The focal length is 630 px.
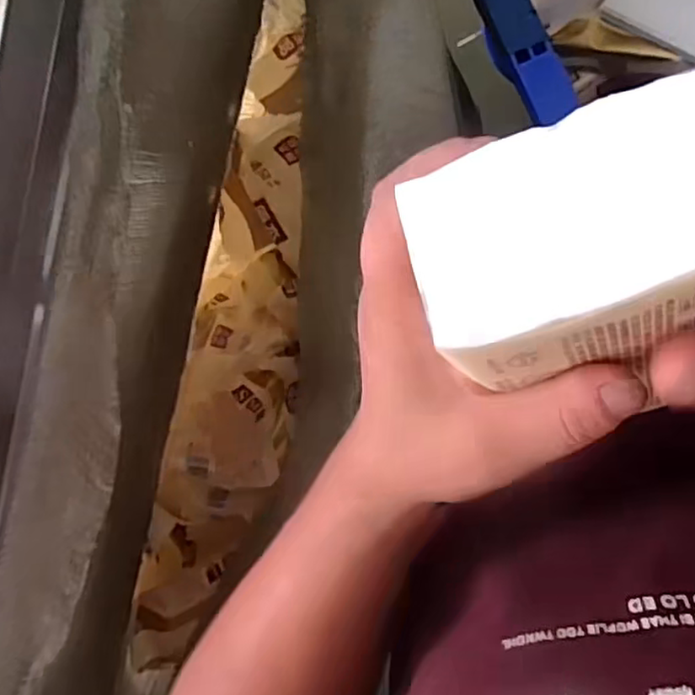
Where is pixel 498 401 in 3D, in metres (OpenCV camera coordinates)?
(0.043, 0.014, 0.176)

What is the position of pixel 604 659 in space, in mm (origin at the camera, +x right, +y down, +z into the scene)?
(71, 84, 179)

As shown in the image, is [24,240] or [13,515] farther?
[13,515]

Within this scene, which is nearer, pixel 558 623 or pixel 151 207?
pixel 558 623

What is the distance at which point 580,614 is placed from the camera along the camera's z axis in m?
0.195

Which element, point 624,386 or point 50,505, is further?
point 50,505

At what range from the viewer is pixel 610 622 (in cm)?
18.9

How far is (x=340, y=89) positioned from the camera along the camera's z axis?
0.376 metres

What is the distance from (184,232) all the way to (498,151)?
0.268m

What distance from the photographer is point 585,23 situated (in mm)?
511

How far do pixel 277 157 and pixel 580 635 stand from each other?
354 millimetres

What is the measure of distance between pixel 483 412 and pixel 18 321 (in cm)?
24.0

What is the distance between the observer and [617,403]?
0.160 meters

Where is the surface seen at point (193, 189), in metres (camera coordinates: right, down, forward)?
(-0.090, -0.095, 0.383)

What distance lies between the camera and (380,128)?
363 millimetres

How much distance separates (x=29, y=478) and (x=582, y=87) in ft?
1.775

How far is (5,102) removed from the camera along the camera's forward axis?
26.5 cm

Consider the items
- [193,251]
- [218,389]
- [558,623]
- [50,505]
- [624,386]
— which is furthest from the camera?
[218,389]

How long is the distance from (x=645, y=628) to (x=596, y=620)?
0.014 m

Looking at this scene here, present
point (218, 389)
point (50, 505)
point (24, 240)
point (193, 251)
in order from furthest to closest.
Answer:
point (218, 389)
point (193, 251)
point (50, 505)
point (24, 240)

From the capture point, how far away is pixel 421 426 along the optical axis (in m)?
0.189

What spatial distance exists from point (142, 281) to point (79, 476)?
97mm

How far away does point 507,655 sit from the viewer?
19.4 centimetres
